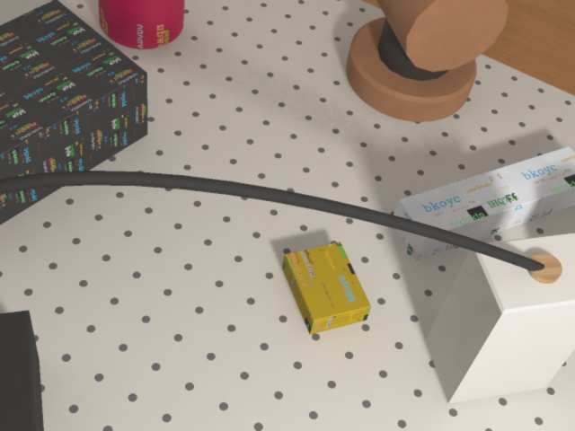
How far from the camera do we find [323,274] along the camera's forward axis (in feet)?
2.435

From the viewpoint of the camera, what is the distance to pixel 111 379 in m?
0.684

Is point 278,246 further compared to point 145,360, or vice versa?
point 278,246

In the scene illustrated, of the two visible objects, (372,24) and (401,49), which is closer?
(401,49)

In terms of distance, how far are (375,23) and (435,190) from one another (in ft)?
0.767

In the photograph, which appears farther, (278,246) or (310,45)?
(310,45)

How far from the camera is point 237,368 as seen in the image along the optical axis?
70.3 centimetres

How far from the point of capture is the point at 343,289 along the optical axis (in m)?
0.735

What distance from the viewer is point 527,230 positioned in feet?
2.726

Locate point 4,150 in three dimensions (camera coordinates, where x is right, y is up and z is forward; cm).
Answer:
(-22.9, 5.3, 70.6)

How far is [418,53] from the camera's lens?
32.69 inches

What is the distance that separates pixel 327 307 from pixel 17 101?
1.031 ft

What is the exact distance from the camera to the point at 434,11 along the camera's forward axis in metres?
0.792

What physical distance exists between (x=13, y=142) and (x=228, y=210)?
0.655 ft

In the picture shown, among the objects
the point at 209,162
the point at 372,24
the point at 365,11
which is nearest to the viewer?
the point at 209,162

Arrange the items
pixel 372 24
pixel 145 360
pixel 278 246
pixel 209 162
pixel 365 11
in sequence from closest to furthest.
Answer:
pixel 145 360 → pixel 278 246 → pixel 209 162 → pixel 372 24 → pixel 365 11

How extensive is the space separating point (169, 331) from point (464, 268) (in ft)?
0.803

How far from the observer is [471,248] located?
579 mm

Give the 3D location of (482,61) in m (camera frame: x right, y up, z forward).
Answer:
(0.218, 0.172, 0.976)

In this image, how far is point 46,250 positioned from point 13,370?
17.5 centimetres

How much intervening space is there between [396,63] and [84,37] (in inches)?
12.13

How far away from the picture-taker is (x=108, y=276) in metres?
0.742

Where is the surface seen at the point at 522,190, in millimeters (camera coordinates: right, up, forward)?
(219, 23, 812)
